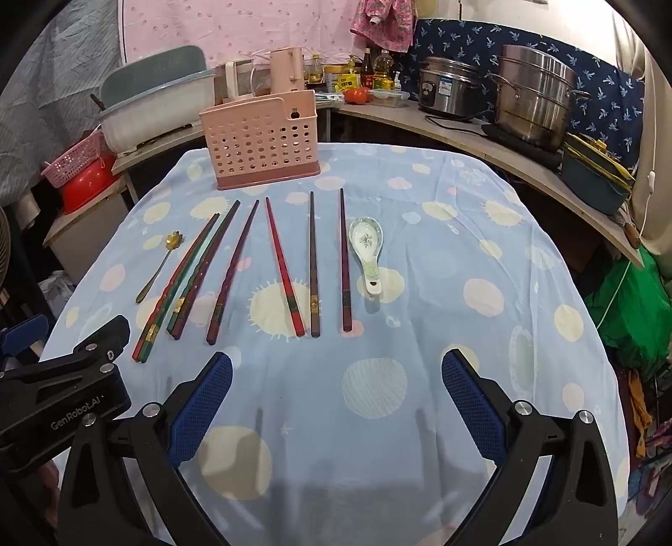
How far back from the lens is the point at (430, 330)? Looks like 20.7 centimetres.
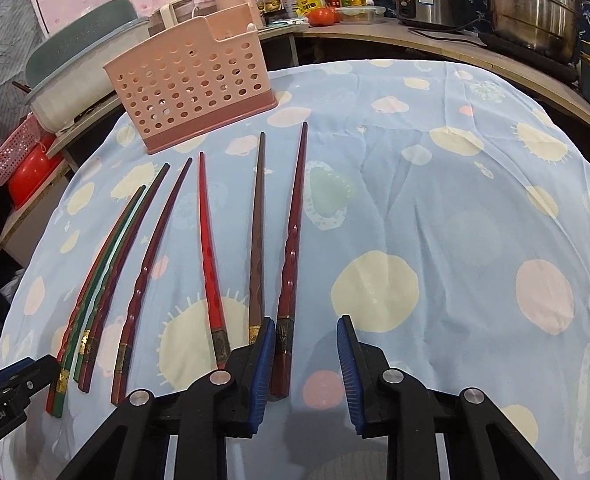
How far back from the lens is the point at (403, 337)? Looks like 11.4 centimetres.
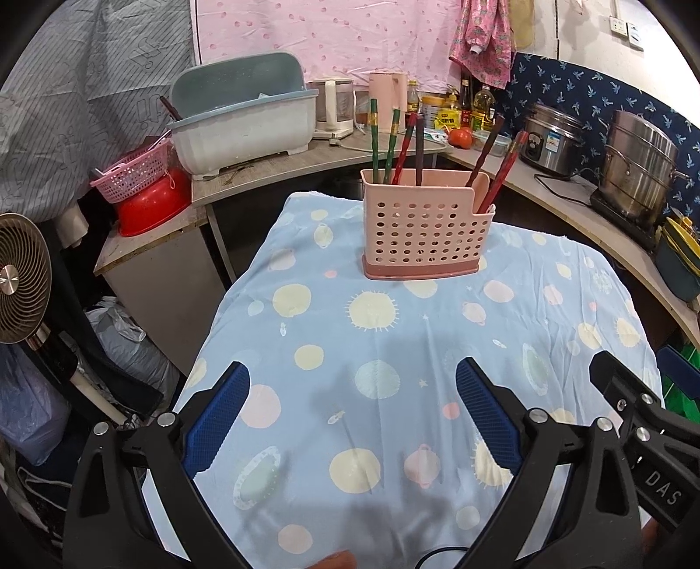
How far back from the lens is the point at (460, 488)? Looks like 17.9 centimetres.
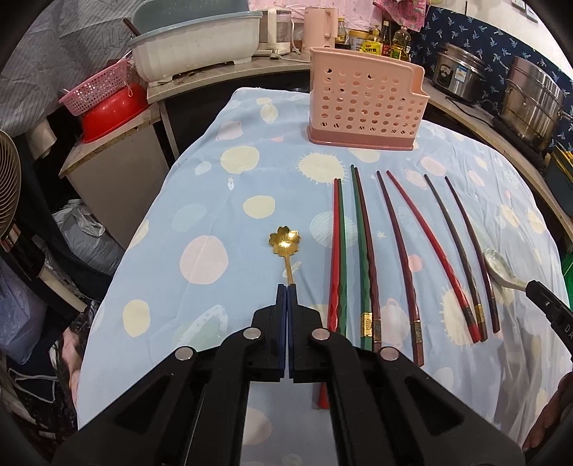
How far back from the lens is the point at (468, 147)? Looks like 33.4 centimetres.
